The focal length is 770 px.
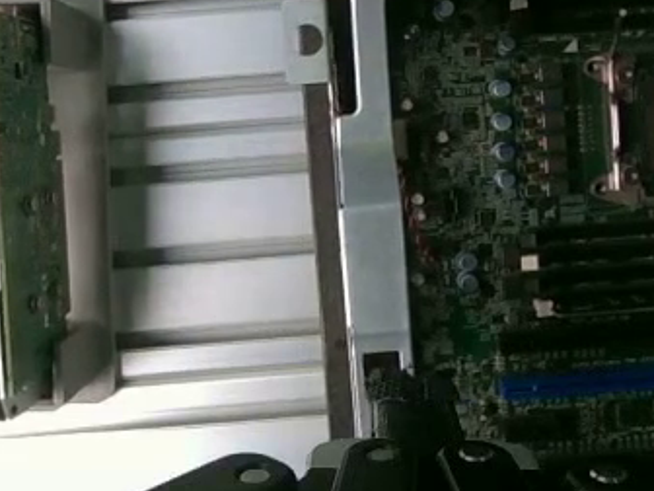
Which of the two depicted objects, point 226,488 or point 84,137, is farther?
point 84,137

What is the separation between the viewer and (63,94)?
36.4 centimetres

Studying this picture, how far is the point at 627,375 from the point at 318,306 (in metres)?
0.148

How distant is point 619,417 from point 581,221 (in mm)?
94

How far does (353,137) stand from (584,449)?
8.88 inches

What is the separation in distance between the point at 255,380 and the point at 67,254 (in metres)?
0.107

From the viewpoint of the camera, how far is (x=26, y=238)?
0.315 meters

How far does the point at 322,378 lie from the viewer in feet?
1.241

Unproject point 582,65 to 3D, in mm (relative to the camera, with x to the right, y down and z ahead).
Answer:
(117, -82, 338)

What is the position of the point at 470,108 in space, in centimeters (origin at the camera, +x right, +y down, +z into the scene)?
(6.6, -6.3, 34.4)

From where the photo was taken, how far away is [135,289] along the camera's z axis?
379 millimetres

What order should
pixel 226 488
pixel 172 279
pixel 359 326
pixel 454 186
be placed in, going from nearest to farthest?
1. pixel 226 488
2. pixel 359 326
3. pixel 454 186
4. pixel 172 279

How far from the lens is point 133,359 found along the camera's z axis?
0.382 meters

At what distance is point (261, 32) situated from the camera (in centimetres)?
36.0

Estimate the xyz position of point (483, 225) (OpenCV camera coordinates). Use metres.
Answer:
(0.072, -0.010, 0.350)

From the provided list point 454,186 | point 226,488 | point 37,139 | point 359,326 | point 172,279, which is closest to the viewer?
point 226,488

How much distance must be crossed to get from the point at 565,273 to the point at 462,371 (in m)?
0.066

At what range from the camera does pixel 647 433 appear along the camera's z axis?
1.182 ft

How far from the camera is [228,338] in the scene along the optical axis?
1.243 feet

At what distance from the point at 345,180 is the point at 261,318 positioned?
18.1 centimetres

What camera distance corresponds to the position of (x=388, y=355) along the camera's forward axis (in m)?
0.207

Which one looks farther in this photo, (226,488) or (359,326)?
(359,326)
